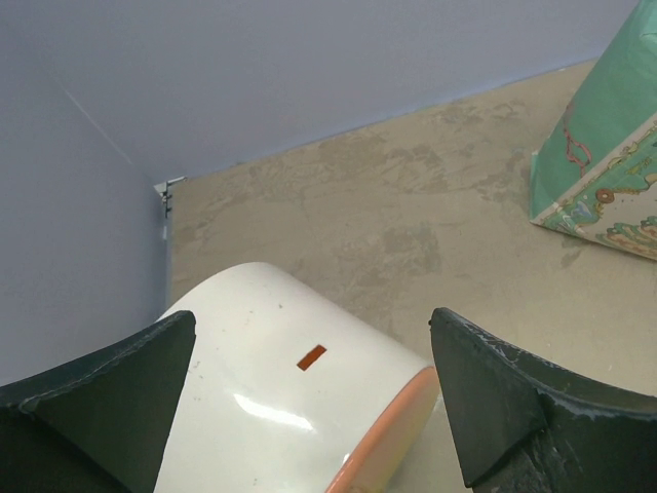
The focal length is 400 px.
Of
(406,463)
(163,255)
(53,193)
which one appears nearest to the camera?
(406,463)

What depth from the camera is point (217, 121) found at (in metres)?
0.643

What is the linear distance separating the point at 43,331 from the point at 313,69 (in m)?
0.486

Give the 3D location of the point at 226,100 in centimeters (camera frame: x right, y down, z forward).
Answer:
(-16.6, -23.2, 61.5)

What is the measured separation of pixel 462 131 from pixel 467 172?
0.084m

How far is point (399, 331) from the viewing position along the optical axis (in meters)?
0.498

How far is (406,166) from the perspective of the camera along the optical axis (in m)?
0.625

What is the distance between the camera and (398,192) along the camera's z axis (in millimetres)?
604

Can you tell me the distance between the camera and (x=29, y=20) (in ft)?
1.566

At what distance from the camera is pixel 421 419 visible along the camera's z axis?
33.5cm

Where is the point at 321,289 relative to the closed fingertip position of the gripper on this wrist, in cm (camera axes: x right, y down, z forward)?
(-0.8, 2.9, 40.0)

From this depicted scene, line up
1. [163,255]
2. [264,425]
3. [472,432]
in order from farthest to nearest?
[163,255] → [264,425] → [472,432]

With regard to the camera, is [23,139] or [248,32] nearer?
[23,139]

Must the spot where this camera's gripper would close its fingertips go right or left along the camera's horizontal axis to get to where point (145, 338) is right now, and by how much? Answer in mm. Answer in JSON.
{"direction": "left", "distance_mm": 45}

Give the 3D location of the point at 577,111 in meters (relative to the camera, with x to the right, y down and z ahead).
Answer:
(0.263, -0.149, 0.426)

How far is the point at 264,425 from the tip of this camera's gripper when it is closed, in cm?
11.3

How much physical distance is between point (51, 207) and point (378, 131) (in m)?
0.481

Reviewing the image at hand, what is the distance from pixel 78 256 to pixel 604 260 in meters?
0.647

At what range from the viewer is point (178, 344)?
0.432ft

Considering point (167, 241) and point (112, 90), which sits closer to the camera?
point (112, 90)

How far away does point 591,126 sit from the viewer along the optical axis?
403mm

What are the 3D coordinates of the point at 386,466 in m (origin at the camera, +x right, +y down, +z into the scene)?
(0.039, 0.159, 0.291)

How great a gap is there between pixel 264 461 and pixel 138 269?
18.37 inches

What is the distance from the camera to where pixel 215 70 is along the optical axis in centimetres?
57.2

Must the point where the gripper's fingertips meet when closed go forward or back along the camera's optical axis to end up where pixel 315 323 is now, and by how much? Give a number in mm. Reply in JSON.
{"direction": "forward", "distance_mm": 130}

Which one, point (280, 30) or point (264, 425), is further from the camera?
point (280, 30)

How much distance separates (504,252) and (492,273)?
36mm
